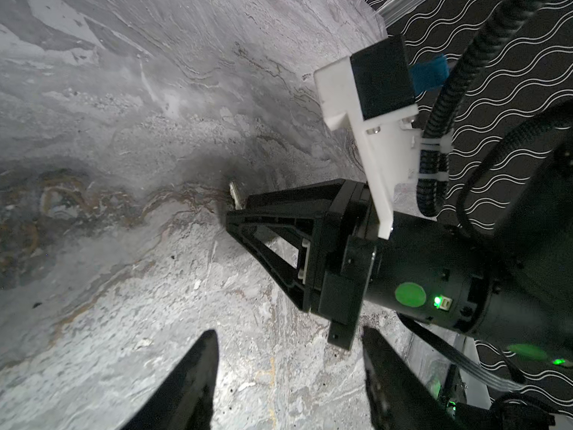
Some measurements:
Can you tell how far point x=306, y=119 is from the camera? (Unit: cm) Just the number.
29.6

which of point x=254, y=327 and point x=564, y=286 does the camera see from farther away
point x=254, y=327

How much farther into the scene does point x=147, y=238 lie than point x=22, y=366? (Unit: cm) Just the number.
4.1

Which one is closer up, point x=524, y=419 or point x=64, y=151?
point x=64, y=151

